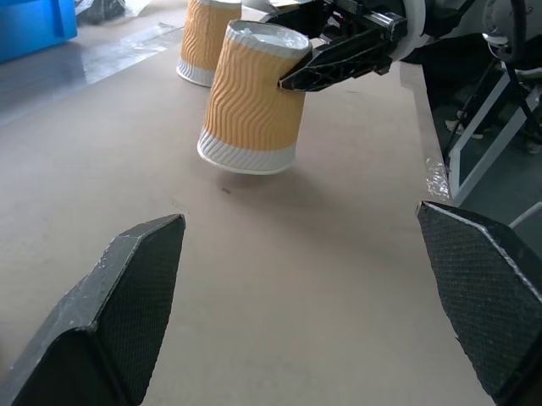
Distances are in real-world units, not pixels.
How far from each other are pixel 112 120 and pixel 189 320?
198 millimetres

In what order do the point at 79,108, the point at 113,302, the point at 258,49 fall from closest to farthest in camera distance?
the point at 113,302 → the point at 258,49 → the point at 79,108

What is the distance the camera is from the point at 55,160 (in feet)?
0.751

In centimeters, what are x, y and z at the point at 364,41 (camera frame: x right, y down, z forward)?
(6.1, -10.7, 21.7)

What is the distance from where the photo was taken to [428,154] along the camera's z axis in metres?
0.363

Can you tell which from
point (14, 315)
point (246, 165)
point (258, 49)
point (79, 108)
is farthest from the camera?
point (79, 108)

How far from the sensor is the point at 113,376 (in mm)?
61

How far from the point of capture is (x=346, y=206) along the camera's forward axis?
0.260m

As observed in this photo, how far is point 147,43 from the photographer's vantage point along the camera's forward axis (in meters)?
0.430

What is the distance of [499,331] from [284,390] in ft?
0.354

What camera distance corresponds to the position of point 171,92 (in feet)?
1.115

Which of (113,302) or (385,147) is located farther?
(385,147)

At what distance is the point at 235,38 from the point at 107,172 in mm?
125

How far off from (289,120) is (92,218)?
0.463 feet

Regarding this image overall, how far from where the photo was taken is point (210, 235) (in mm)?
208

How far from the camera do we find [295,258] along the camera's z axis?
0.209 metres

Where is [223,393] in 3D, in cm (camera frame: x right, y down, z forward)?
(-2.1, 8.1, 14.2)

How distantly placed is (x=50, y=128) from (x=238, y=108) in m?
0.152

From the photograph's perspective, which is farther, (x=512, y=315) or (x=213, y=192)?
(x=213, y=192)

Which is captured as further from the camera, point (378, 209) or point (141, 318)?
point (378, 209)

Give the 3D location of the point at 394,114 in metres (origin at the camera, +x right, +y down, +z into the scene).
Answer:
(0.157, -0.115, 0.425)

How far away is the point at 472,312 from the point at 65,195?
0.219 metres

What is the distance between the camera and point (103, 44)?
0.399 metres
